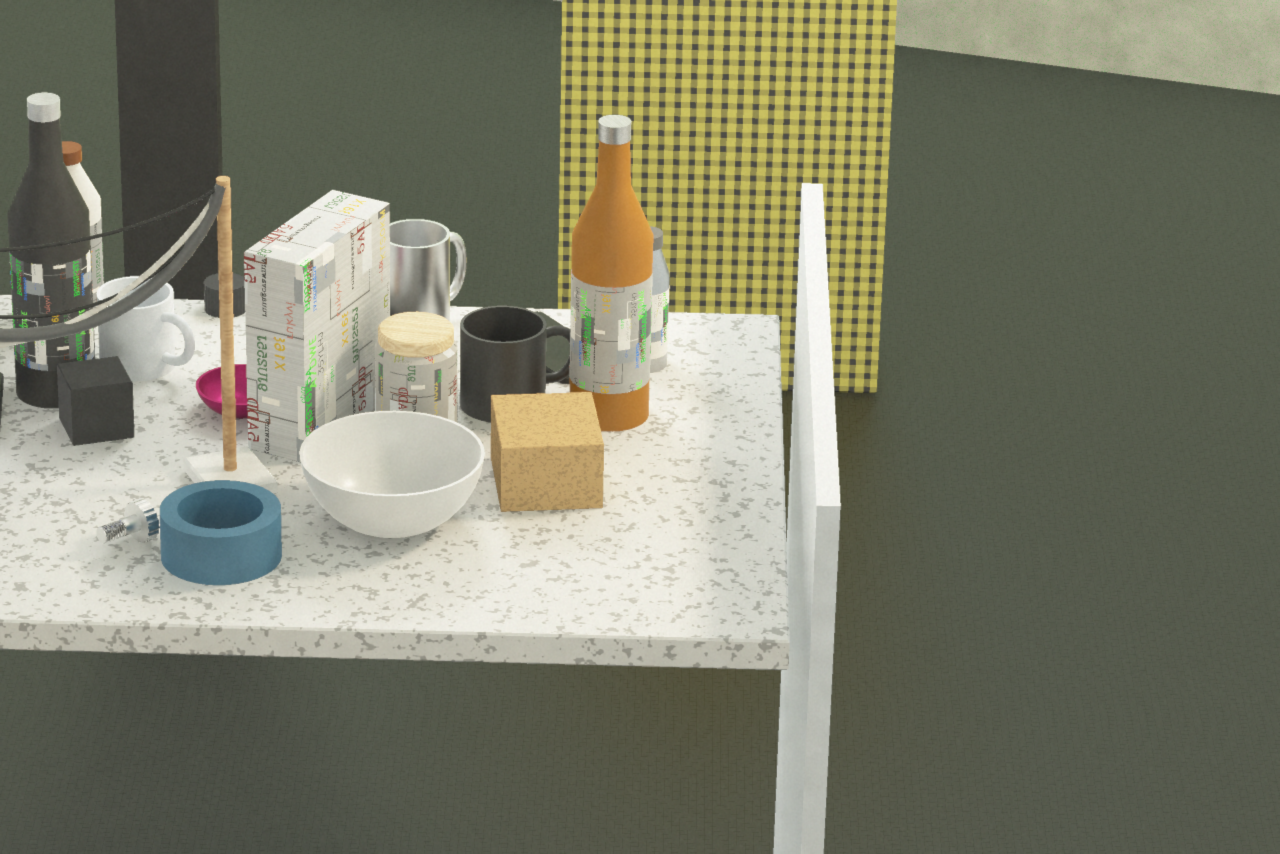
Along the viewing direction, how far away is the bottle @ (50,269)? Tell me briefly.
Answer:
That's 13.1 feet.
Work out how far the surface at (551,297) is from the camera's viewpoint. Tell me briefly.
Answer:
Looks like 20.0 feet.
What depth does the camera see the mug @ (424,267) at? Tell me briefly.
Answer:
The depth is 13.6 feet.
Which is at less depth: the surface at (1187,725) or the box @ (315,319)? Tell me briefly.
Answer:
The box @ (315,319) is in front.
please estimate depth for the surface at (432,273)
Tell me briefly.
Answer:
Estimated at 13.7 feet.
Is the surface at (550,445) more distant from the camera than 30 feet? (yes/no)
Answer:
No.
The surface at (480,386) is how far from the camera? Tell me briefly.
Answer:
13.3 feet or so.
